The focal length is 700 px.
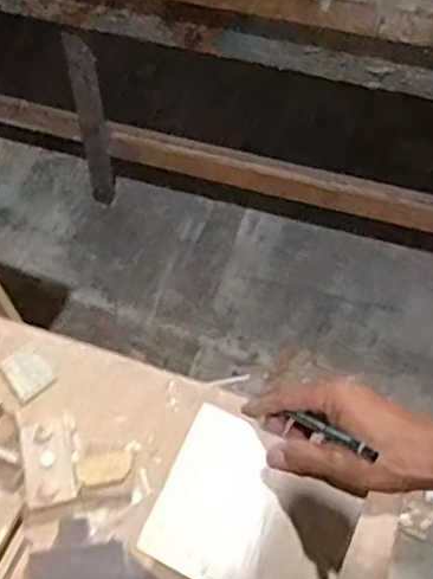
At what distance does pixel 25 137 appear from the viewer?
194.8 cm

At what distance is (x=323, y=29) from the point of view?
115.1cm

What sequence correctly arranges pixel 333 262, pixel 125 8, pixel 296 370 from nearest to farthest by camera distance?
1. pixel 125 8
2. pixel 296 370
3. pixel 333 262

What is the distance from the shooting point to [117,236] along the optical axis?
181.2 centimetres

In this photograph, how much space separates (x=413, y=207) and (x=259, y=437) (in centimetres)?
109.8

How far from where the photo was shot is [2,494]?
2.154 feet

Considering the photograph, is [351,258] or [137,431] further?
[351,258]

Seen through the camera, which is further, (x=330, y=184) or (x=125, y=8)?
(x=330, y=184)

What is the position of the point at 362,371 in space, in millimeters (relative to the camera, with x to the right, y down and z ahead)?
(317, 174, 1583)

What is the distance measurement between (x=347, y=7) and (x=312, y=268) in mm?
731

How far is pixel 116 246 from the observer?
1.81 meters

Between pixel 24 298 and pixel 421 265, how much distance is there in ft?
3.19

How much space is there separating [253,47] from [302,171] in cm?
36.9

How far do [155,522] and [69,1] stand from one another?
3.649 ft

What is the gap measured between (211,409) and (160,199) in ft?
4.33

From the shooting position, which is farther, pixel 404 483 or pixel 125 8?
pixel 125 8

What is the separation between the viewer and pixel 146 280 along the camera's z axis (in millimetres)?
1693

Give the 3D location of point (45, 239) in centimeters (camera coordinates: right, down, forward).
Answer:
(-43.7, -12.7, 174.6)

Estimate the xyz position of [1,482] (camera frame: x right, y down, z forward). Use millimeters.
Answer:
(-205, 183, 670)

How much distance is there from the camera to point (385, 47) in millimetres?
1146

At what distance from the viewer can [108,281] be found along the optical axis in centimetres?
168.4

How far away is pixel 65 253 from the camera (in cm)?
169.1

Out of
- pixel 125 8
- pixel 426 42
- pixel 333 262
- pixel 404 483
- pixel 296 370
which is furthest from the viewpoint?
pixel 333 262
